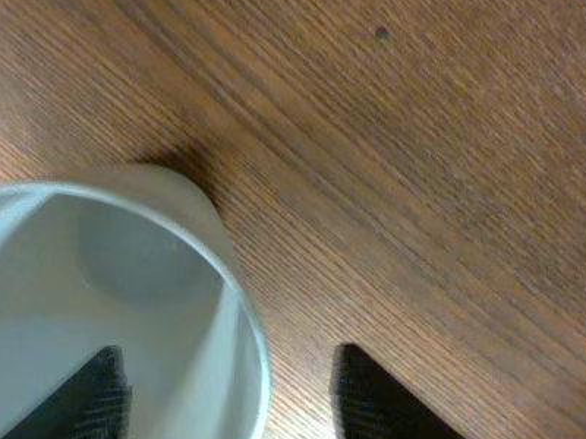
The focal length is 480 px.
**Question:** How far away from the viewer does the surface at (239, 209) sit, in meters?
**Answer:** Estimated at 0.165 meters.

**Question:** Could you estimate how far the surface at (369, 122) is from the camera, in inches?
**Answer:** 6.4 inches.

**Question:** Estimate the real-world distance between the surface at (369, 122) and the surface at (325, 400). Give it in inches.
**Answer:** 4.2 inches

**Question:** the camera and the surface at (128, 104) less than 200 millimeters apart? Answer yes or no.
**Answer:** Yes

